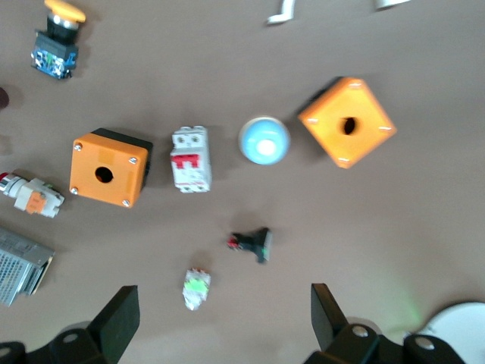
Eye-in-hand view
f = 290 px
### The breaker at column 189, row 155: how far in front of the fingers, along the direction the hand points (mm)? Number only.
189

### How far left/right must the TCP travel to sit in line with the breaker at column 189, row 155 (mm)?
51 to the left

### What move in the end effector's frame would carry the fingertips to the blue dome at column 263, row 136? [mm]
36 to the right, 93 up, 210 forward

